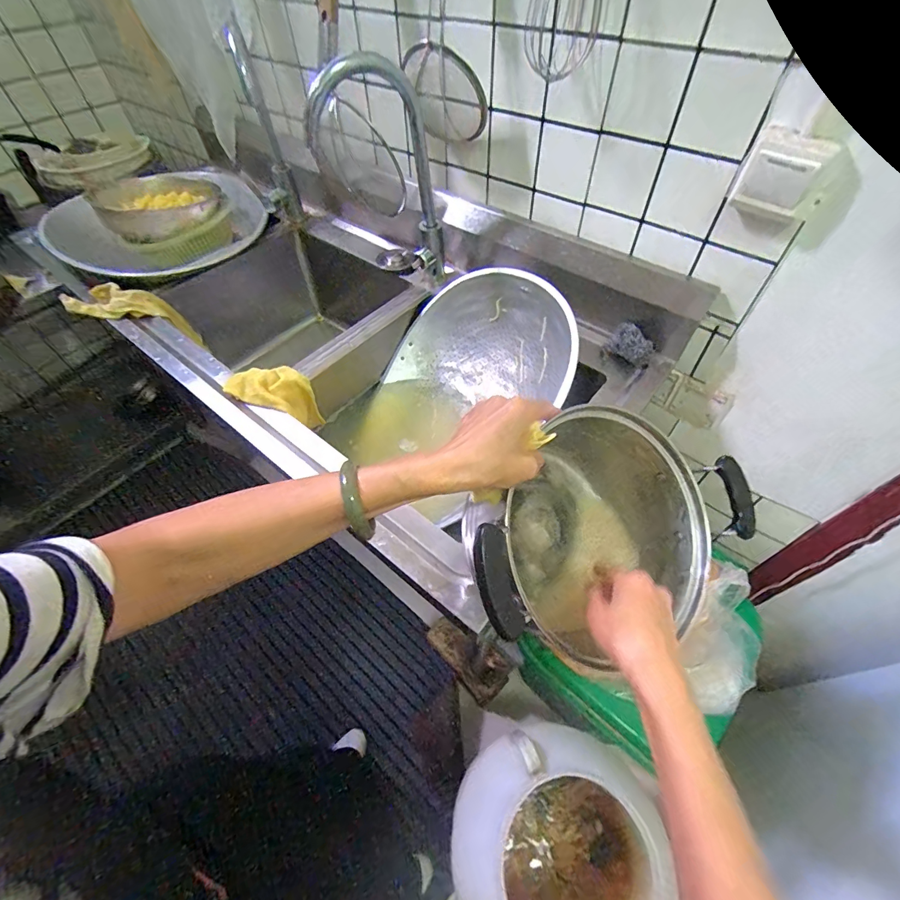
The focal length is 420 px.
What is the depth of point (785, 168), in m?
0.501
